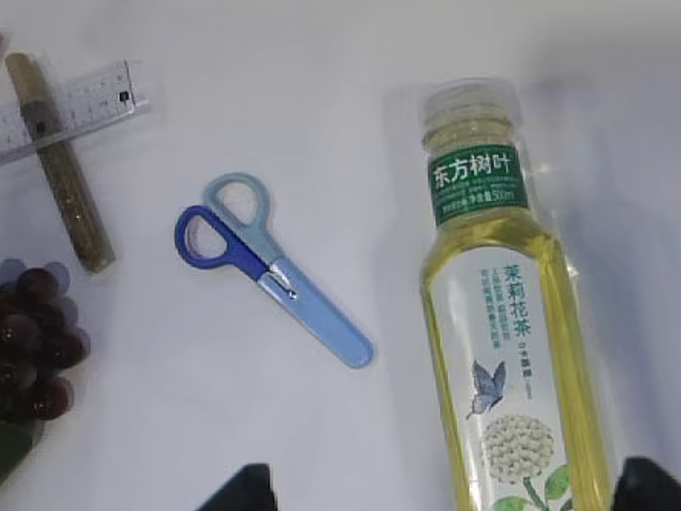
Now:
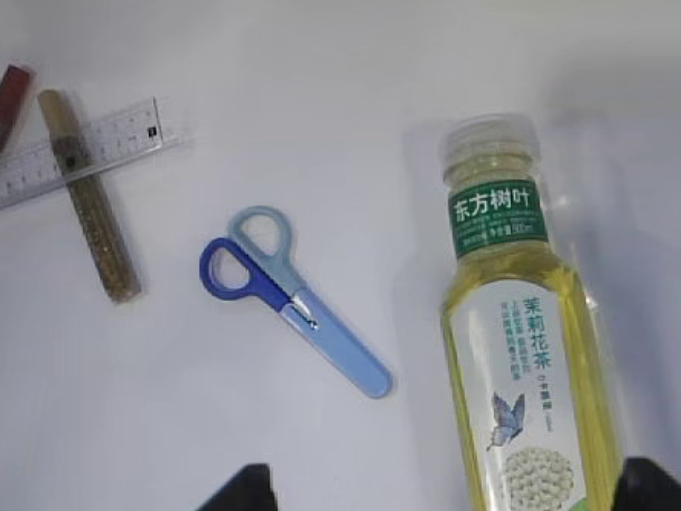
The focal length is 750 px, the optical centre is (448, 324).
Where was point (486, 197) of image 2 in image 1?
[466, 162]
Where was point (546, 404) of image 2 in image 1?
[526, 371]
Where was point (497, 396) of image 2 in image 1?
[477, 364]
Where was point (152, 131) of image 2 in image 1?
[124, 95]
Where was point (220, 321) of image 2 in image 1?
[196, 291]
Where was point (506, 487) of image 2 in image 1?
[486, 454]
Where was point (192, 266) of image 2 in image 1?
[167, 234]
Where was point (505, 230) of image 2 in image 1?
[485, 197]
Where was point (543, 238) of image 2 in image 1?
[524, 205]
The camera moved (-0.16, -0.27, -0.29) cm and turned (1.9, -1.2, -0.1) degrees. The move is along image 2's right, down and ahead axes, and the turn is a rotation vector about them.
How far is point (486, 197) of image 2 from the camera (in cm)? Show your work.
In image 1: (466, 162)
Lens distortion: small
Corrected for the turn = (466, 162) rotated by (-1.9, 1.2, 0.1) degrees = (482, 188)
Shift in y = 188 - 197 = -9 px, too small to triangulate
Estimated depth ≈ 31.3 cm
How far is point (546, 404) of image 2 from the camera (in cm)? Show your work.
In image 1: (526, 371)
Lens distortion: small
Corrected for the turn = (526, 371) rotated by (-1.9, 1.2, 0.1) degrees = (542, 396)
Shift in y = 396 - 404 = -8 px, too small to triangulate
Estimated depth ≈ 28.5 cm
